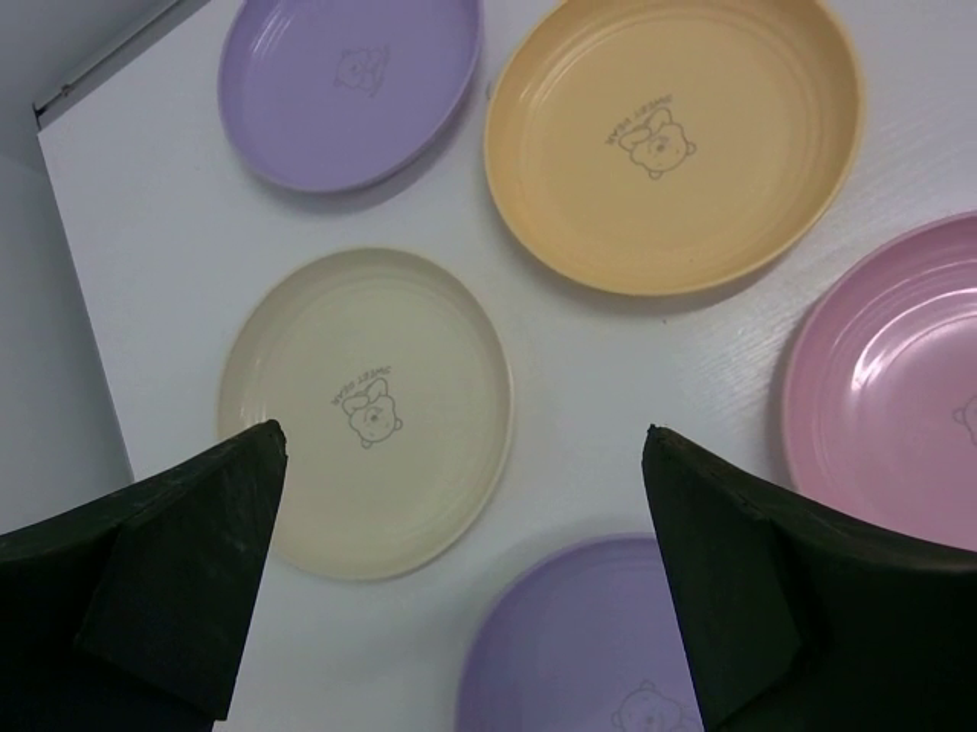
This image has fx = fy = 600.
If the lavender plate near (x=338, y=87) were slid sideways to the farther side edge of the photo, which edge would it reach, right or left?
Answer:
right
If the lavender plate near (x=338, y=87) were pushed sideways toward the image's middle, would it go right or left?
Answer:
right
